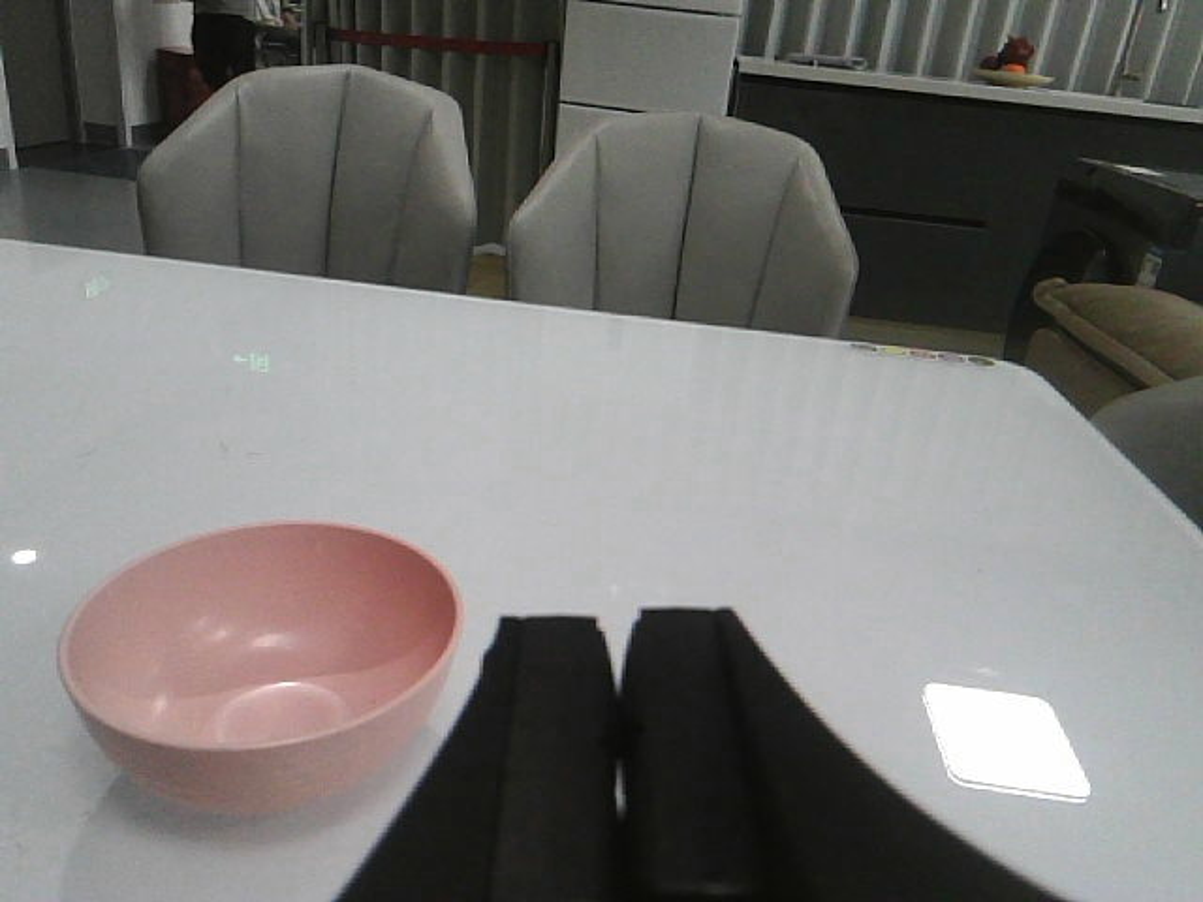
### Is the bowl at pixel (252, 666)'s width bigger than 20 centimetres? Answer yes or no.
No

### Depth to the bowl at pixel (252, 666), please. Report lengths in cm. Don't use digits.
Thirty-eight centimetres

